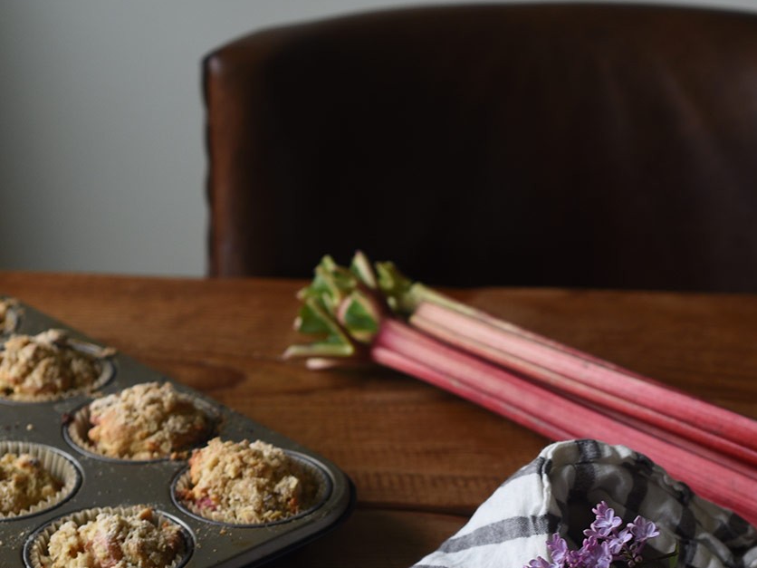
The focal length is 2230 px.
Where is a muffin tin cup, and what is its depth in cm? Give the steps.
Pixel: (89, 515)
Endpoints: (23, 555), (192, 545)
Size in the image = sqrt((192 - 23)^2 + (555 - 545)^2) = 169 px
Real size ≈ 7.8 cm
Distance from the camera = focal length * real size / size in the image = 2230 * 7.8 / 169 = 102.9 cm
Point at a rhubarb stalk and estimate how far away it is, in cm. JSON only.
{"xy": [695, 464], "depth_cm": 114.2}
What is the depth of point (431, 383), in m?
1.302
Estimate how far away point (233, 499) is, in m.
1.080
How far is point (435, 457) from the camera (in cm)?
121.7
